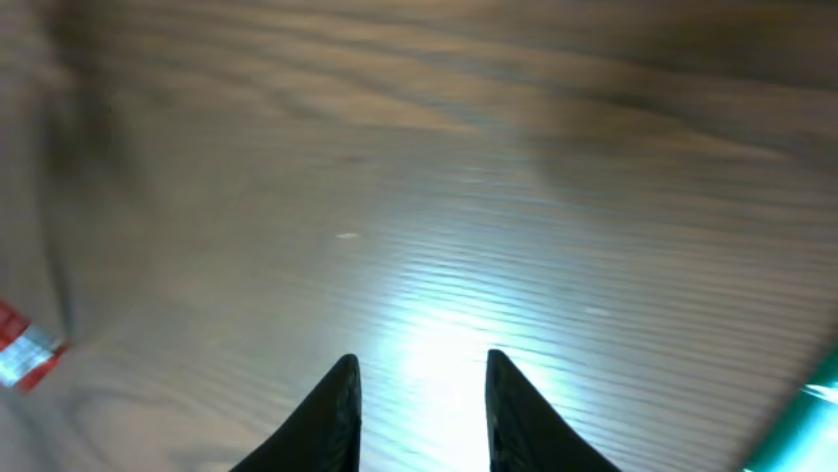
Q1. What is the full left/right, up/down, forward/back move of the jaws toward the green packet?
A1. 136 millimetres to the right, 60 millimetres down, 35 millimetres forward.

